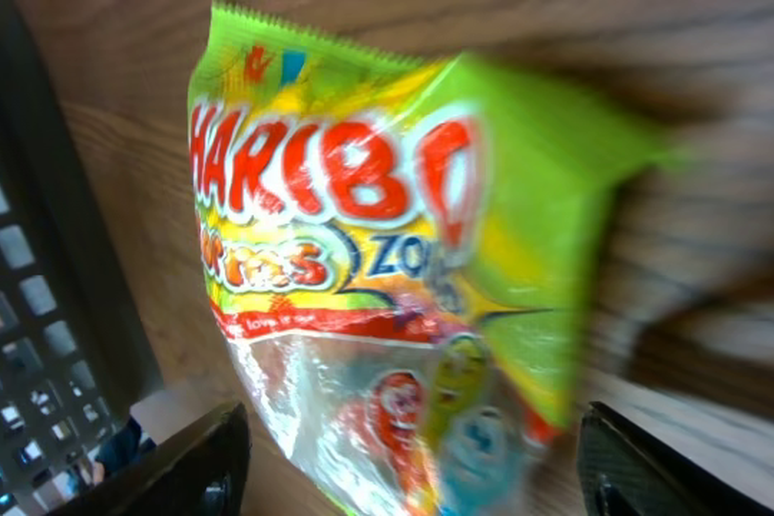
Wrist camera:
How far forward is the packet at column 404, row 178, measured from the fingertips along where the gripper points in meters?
It's 0.017 meters.
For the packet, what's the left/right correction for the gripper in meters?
Around 0.001 meters to the left.
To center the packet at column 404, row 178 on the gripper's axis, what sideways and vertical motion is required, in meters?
The gripper should go 0.001 meters to the left and 0.047 meters up.
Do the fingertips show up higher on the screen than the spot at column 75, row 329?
No.
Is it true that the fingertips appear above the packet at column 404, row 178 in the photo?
No.
